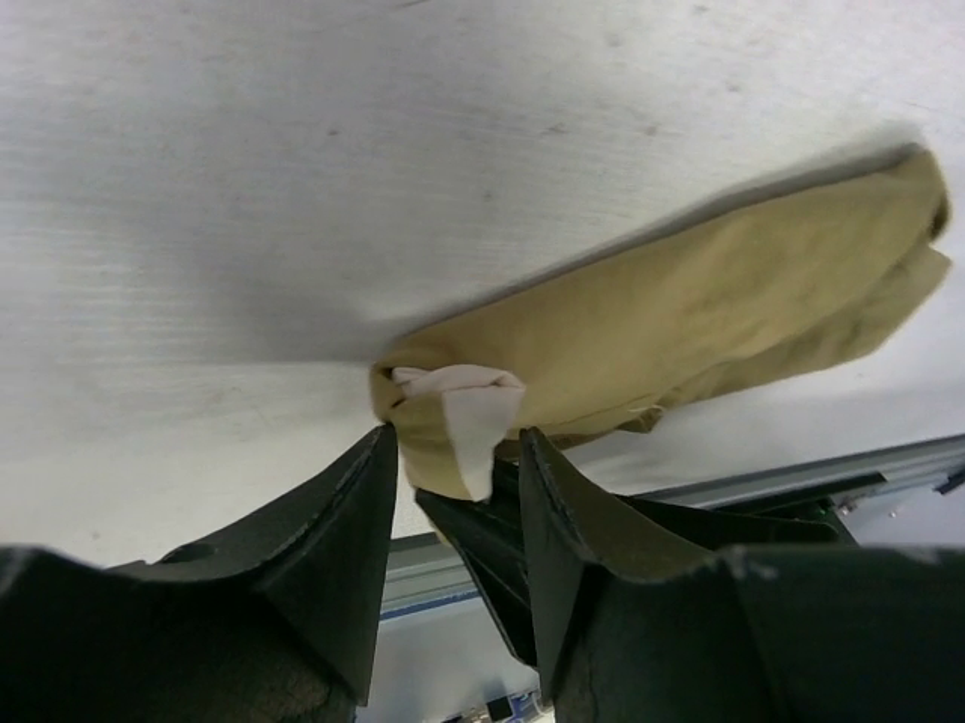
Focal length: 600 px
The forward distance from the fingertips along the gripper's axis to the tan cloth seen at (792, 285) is 45 millimetres.
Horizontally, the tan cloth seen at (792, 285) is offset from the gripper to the right.
